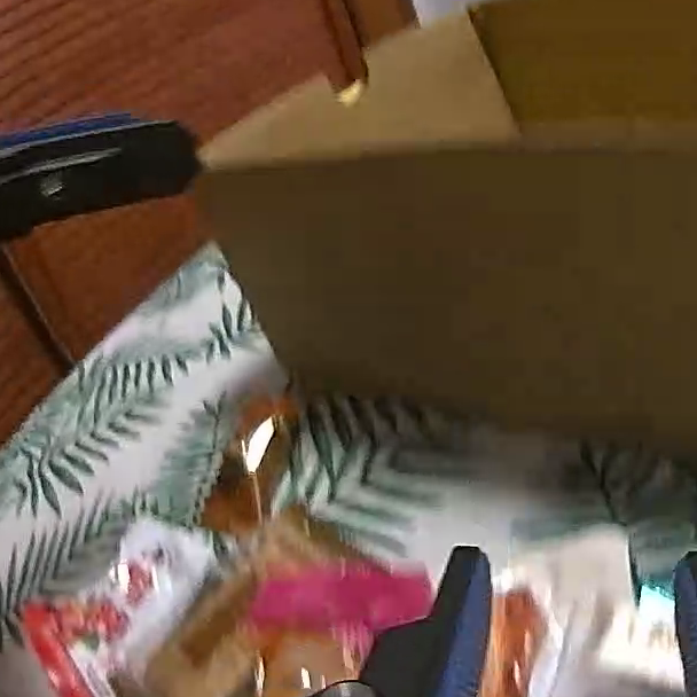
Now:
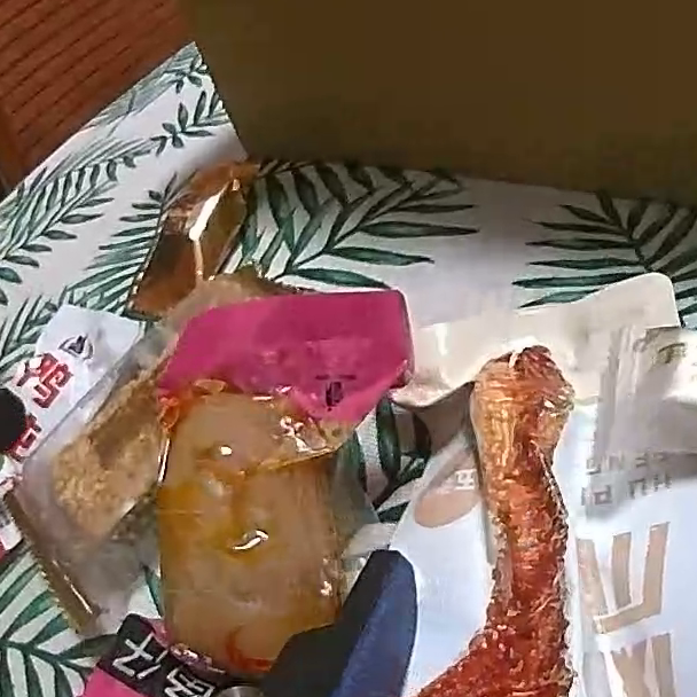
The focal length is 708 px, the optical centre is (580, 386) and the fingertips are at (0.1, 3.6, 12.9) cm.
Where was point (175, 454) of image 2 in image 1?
[263, 678]
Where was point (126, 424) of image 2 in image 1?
[212, 635]
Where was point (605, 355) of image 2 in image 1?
[572, 600]
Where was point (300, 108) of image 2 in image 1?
[333, 352]
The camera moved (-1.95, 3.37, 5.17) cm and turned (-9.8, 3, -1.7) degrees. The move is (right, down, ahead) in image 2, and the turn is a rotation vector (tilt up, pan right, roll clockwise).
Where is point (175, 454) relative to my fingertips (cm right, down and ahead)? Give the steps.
Match in image 1: (263, 678)
Lens distortion: too large to triangulate
Depth ≈ 11.7 cm
Right of the camera ≈ -7.6 cm
Down from the camera ≈ 1.3 cm
Offset = (right, down, depth) − fingertips = (-7.6, 1.3, 11.7) − (0.1, 3.6, 12.9) = (-7.7, -2.3, -1.2) cm
If I closed now, would that point be between the fingertips? no
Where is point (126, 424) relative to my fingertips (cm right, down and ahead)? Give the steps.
Match in image 1: (212, 635)
Lens distortion: too large to triangulate
Depth ≈ 15.1 cm
Right of the camera ≈ -11.4 cm
Down from the camera ≈ 1.0 cm
Offset = (right, down, depth) − fingertips = (-11.4, 1.0, 15.1) − (0.1, 3.6, 12.9) = (-11.5, -2.6, 2.2) cm
If I closed now, would that point be between the fingertips? no
